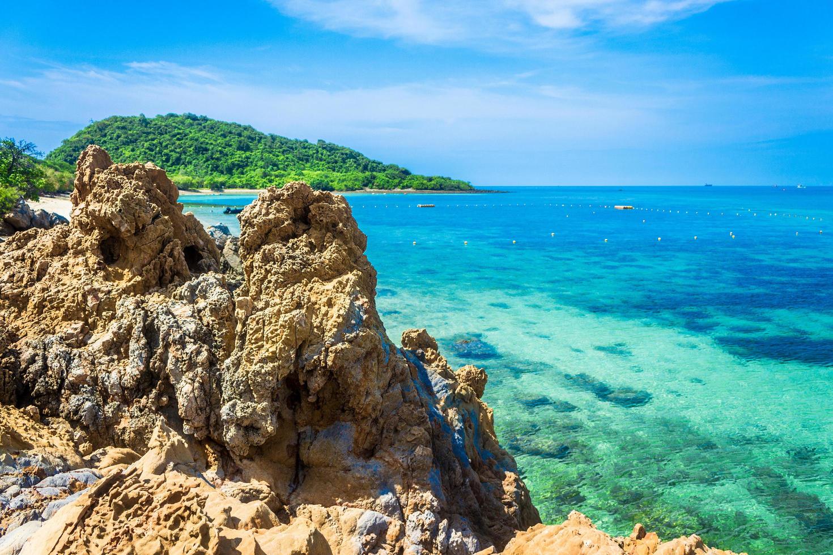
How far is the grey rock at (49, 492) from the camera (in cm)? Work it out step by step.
Edges: (36, 491), (68, 491)
True span ≈ 29.8 cm
Span in the image = 68 - 36 = 32 px
Focal length ≈ 540 px
Distance = focal length × true span / span in the image = 540 × 29.8 / 32 = 502.9 cm
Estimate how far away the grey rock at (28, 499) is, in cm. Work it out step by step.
Edges: (8, 505), (44, 495)
True span ≈ 33.2 cm
Span in the image = √((44 - 8)² + (505 - 495)²) = 37 px
Distance = focal length × true span / span in the image = 540 × 33.2 / 37 = 484.5 cm
